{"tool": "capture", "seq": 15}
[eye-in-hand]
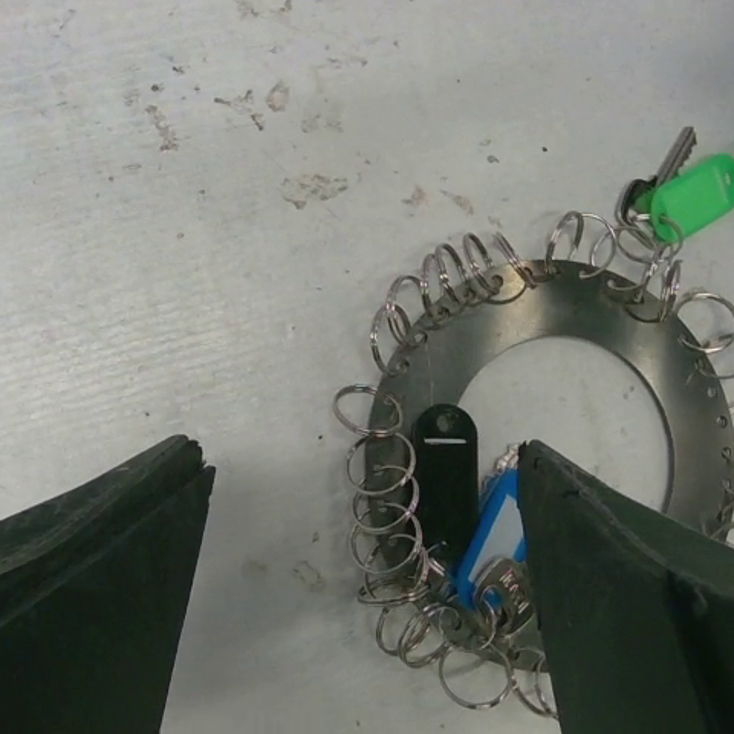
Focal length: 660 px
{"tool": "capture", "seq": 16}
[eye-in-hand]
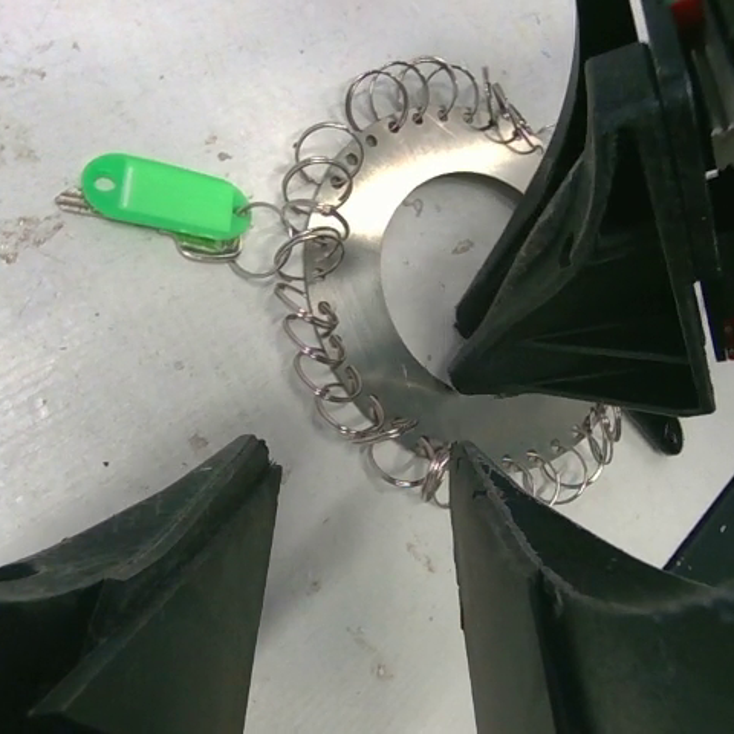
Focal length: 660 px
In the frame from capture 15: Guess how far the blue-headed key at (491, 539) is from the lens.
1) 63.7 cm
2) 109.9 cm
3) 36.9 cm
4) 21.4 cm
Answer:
4
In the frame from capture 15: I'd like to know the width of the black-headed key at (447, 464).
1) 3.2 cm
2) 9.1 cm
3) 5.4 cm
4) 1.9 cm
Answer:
4
